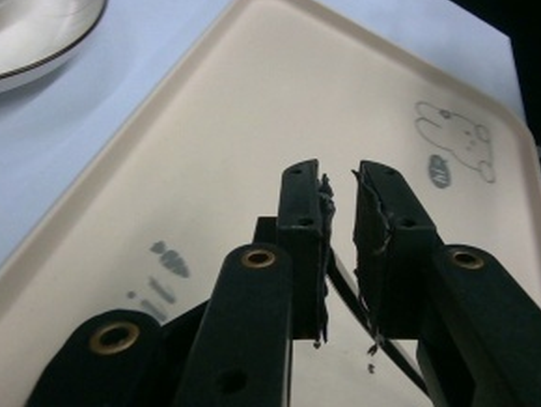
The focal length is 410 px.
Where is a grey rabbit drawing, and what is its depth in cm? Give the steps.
Location: (454, 133)
Edges: (417, 106), (493, 159)
Size in pixels = sqrt((493 - 417)^2 + (159 - 106)^2) = 93 px
Physical size: about 7.4 cm
Depth = focal length * physical size / size in pixels = 410 * 7.4 / 93 = 32.6 cm
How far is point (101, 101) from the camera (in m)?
0.209
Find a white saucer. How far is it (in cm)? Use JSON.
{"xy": [17, 43], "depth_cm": 19.8}
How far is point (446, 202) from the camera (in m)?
0.267
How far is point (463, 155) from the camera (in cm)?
30.6
